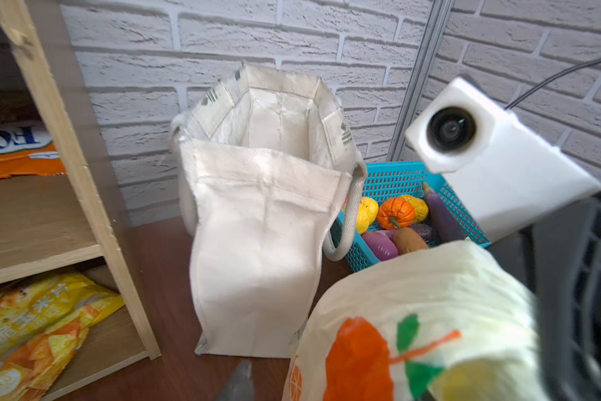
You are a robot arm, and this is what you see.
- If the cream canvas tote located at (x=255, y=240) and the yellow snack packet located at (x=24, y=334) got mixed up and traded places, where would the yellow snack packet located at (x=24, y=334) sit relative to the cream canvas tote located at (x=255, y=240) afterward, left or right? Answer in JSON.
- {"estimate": "right"}
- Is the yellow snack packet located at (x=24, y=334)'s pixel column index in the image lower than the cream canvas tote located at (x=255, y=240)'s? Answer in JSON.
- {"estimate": "yes"}
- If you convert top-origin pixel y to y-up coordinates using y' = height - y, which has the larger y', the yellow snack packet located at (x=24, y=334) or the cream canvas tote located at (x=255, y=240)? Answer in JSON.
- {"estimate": "the cream canvas tote"}
